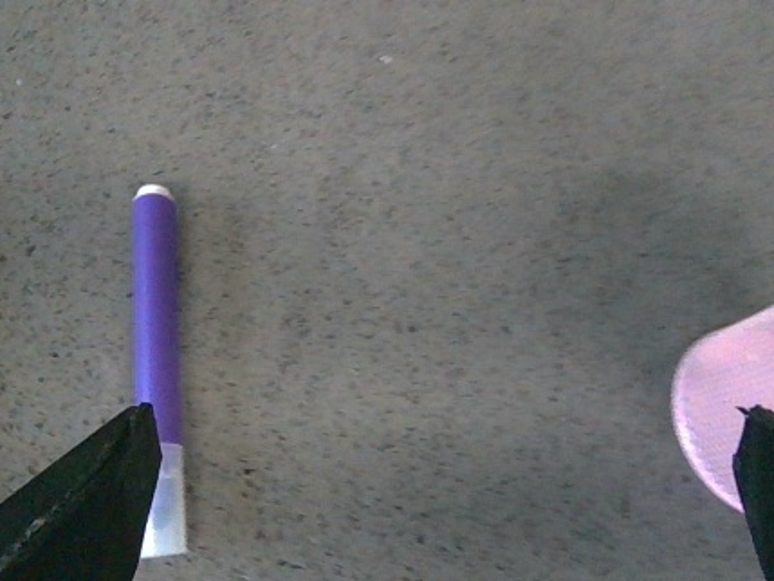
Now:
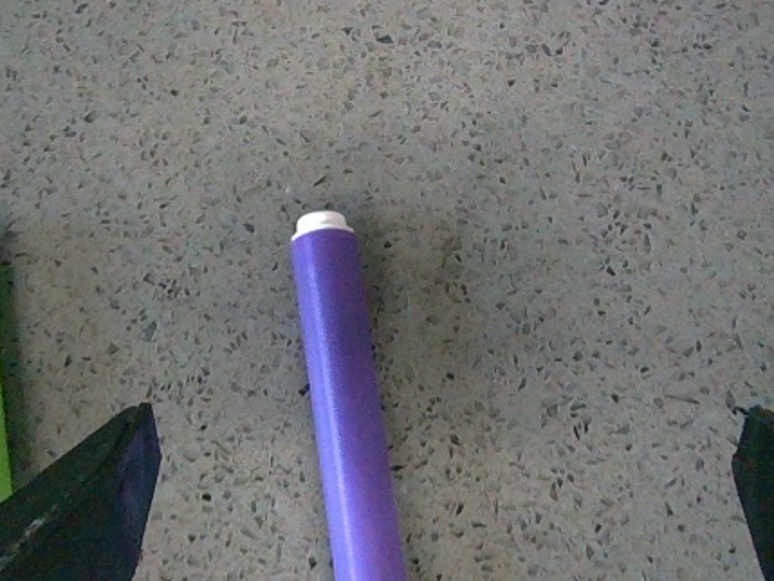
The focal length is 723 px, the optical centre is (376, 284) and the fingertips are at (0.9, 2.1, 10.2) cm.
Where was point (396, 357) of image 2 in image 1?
[192, 281]
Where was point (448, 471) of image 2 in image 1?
[216, 351]
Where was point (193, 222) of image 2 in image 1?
[70, 187]
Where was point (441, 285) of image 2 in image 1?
[226, 242]
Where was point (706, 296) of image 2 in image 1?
[390, 265]
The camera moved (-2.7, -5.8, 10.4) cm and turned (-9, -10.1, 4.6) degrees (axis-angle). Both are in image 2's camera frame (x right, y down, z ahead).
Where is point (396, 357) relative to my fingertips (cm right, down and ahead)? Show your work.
Same point in image 1: (192, 281)
Lens distortion: small
With the camera's turn undone = (192, 281) rotated by (9, 10.1, -4.6) degrees = (318, 178)
Disparity in y = 178 - 357 = -179 px
Pixels from centre = 178 - 284 = -106 px
Depth = (focal length × move down - pixels from centre × move ahead) / disparity = (723 × (-5.8) - (-106) × 10.4) / (-179) = (-4193.4 - (-1102.4)) / (-179) = -3091 / (-179) = 17.3 cm
Right of the camera = (x - centre x) × depth / focal length = (396 - 376) × 17.3 / 723 = 0.5 cm
Down from the camera = (y - centre y) × depth / focal length = (357 - 284) × 17.3 / 723 = 1.7 cm
From the fingertips = (right, down, depth) - fingertips = (0.5, 1.7, 17.3) - (0.9, 2.1, 10.2) = (-0.4, -0.4, 7.1) cm
Would closing now pinch that exact spot? no
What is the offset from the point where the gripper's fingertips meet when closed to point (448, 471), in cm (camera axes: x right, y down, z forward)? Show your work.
Same point in image 1: (216, 351)
Lens distortion: small
With the camera's turn undone = (216, 351) rotated by (9, 10.1, -4.6) degrees = (348, 244)
Disparity in y = 244 - 471 = -227 px
Pixels from centre = 244 - 284 = -40 px
Depth = (focal length × move down - pixels from centre × move ahead) / disparity = (723 × (-5.8) - (-40) × 10.4) / (-227) = (-4193.4 - (-416)) / (-227) = -3777.4 / (-227) = 16.6 cm
Right of the camera = (x - centre x) × depth / focal length = (448 - 376) × 16.6 / 723 = 1.7 cm
Down from the camera = (y - centre y) × depth / focal length = (471 - 284) × 16.6 / 723 = 4.3 cm
From the fingertips = (right, down, depth) - fingertips = (1.7, 4.3, 16.6) - (0.9, 2.1, 10.2) = (0.8, 2.2, 6.4) cm
Would closing now pinch that exact spot? no
